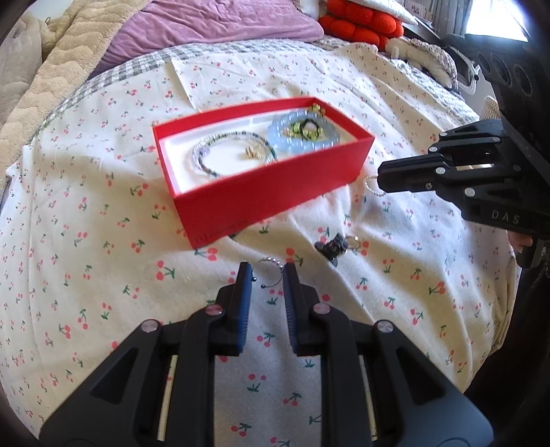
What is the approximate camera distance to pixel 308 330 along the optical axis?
0.07 metres

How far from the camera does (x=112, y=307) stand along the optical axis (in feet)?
0.39

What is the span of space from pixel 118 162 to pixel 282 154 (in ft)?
0.56

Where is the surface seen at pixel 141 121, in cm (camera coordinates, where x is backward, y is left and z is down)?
(-22.6, 16.5, -12.7)

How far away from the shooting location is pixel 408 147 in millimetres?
262

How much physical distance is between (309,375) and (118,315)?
0.463 ft

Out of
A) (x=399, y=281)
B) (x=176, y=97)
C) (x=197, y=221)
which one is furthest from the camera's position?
(x=176, y=97)

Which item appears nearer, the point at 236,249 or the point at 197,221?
the point at 197,221

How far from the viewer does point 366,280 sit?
6.02 inches

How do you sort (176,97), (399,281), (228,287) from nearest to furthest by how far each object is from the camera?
1. (228,287)
2. (399,281)
3. (176,97)

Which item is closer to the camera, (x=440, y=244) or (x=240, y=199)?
(x=240, y=199)

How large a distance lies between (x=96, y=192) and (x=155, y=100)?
0.18 metres

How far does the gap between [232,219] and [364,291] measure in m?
0.12

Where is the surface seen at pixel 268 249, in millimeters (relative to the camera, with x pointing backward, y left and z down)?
(-160, -2, 24)

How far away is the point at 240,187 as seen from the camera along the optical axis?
127 mm

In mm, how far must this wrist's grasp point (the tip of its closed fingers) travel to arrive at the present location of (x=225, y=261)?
35

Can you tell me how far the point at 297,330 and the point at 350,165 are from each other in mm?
156

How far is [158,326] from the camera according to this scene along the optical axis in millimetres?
64

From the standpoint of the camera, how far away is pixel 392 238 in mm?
173

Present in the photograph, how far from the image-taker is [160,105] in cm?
25.3

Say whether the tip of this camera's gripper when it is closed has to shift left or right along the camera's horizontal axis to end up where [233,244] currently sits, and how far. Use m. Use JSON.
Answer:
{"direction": "left", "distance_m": 0.024}

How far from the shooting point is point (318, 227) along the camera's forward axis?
17.2cm

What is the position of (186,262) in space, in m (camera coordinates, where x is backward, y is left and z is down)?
(-0.144, 0.058, 0.033)

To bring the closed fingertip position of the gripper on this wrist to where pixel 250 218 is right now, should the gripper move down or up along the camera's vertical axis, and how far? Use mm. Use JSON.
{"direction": "up", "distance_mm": 34}

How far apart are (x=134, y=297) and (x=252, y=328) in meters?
0.09

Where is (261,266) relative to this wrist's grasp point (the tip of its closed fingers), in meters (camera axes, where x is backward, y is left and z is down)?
(-0.022, 0.003, 0.002)

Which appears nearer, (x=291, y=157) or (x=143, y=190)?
(x=291, y=157)
